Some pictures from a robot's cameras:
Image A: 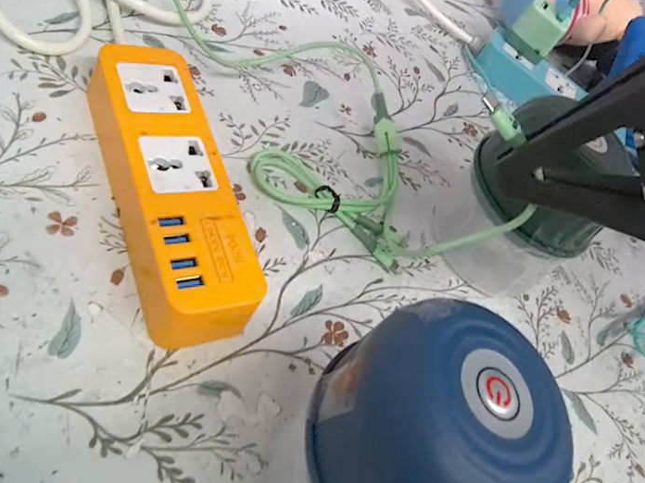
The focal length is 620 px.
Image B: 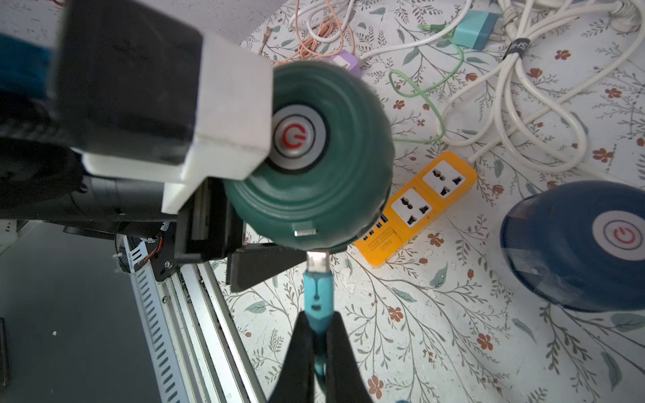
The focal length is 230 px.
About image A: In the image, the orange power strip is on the left.
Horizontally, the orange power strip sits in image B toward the right.
